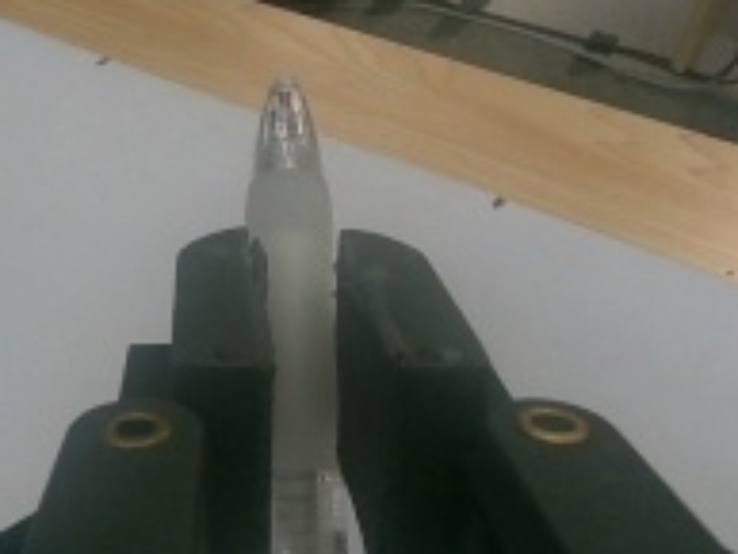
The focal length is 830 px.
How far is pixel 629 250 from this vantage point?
0.320 meters

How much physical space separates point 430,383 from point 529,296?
0.756 feet

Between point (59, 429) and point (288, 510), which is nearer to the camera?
point (288, 510)

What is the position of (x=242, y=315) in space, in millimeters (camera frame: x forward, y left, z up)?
(86, 13, -4)

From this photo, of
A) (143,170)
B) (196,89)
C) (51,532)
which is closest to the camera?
(51,532)

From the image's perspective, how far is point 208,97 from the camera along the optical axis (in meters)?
0.374

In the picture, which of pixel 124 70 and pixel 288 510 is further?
pixel 124 70

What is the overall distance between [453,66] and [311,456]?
0.359 m

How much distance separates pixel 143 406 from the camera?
0.075 m

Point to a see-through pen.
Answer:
(296, 215)

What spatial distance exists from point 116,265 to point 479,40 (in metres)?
1.383

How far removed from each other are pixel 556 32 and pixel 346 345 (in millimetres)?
1622

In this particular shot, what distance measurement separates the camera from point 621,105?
4.837 ft

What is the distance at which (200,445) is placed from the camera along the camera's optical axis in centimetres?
7.1

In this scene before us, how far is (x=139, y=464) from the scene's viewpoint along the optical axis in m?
0.067

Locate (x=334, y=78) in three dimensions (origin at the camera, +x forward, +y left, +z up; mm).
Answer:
(416, 18, 98)

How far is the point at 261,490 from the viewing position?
0.263ft

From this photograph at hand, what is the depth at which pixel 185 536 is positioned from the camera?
0.194 ft
